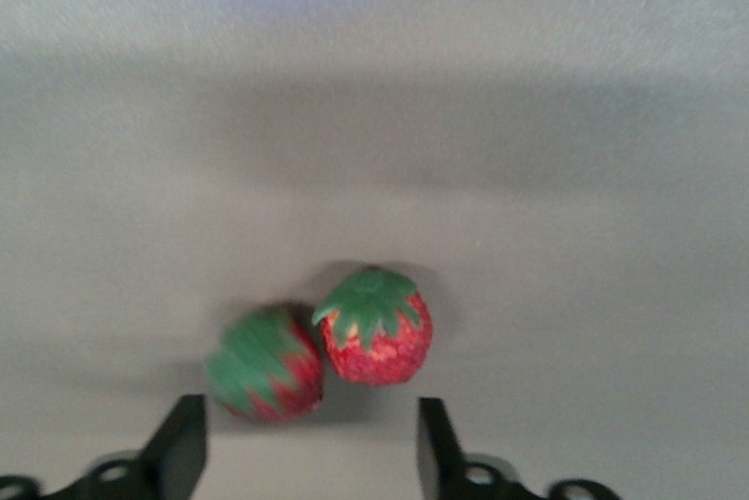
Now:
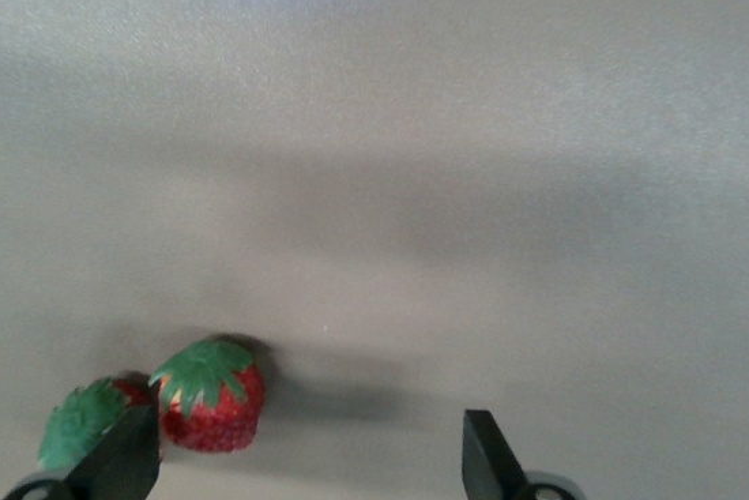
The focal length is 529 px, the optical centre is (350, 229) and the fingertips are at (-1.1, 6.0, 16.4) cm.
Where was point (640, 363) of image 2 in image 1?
out of view
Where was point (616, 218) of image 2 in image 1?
out of view
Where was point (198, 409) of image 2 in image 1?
[378, 339]
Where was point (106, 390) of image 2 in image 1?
[264, 333]
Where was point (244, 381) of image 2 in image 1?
[416, 307]
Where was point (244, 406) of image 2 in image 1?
[420, 332]
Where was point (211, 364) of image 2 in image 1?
[382, 293]
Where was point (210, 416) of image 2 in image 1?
[389, 345]
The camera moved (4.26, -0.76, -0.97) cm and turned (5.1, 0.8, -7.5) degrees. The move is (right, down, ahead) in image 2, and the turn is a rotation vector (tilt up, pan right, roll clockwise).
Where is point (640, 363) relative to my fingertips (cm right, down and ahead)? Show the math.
Match in image 1: out of view, so can't triangulate
Depth by eye: about 16.9 cm
Right of the camera = (x - centre x) * depth / focal length = (640 - 350) * 16.9 / 529 = 9.3 cm
Down from the camera = (y - centre y) * depth / focal length = (363 - 229) * 16.9 / 529 = 4.3 cm
Offset = (right, down, depth) - fingertips = (9.3, 4.3, 16.9) - (-1.1, 6.0, 16.4) = (10.4, -1.7, 0.5) cm
Between the fingers? no
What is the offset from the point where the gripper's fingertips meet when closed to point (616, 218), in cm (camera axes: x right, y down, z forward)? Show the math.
Match in image 1: out of view, so can't triangulate
Depth by eye: about 15.8 cm
Right of the camera = (x - centre x) * depth / focal length = (616 - 350) * 15.8 / 529 = 7.9 cm
Down from the camera = (y - centre y) * depth / focal length = (218 - 229) * 15.8 / 529 = -0.3 cm
Offset = (right, down, depth) - fingertips = (7.9, -0.3, 15.8) - (-1.1, 6.0, 16.4) = (9.0, -6.3, -0.6) cm
Between the fingers? no
